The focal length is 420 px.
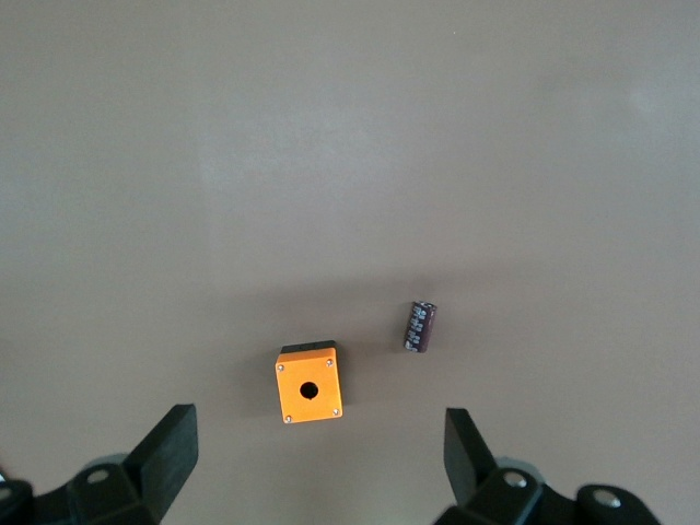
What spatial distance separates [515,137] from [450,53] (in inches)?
5.19

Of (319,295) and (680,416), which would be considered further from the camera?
(680,416)

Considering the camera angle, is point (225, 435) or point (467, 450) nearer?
point (467, 450)

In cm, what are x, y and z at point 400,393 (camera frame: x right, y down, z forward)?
(6.5, 17.5, 57.4)

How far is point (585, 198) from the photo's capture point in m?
0.545

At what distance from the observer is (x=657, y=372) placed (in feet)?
1.912

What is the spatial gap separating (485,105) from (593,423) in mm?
461

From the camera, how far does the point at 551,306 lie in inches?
22.21

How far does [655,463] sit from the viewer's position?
0.602 meters

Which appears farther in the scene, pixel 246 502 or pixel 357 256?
pixel 246 502

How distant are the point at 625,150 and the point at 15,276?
79.4 centimetres

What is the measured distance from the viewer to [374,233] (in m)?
0.542

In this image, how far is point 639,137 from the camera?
0.537 metres

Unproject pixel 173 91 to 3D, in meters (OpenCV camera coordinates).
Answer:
(-0.217, -0.209, 0.509)

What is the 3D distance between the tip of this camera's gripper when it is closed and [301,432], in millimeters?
451

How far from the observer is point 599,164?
540 millimetres

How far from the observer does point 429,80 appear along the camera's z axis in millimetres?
518

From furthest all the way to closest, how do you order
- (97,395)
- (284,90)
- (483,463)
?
(97,395) → (284,90) → (483,463)

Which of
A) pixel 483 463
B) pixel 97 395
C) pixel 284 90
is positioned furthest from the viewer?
pixel 97 395

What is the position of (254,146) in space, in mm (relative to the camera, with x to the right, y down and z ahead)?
(-121, -146, 521)

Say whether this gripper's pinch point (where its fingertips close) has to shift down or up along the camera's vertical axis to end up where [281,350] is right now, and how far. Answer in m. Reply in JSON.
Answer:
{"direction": "down", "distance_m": 0.052}

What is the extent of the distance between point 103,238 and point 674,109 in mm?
742

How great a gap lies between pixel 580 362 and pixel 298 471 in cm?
41.7

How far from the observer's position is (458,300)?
55.8cm

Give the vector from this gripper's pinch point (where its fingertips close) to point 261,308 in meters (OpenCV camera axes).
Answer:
(-0.107, -0.002, 0.387)

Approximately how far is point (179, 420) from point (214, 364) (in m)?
0.450

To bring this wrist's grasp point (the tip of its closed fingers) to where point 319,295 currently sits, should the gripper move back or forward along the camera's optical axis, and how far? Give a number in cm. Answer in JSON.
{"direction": "forward", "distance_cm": 38.7}
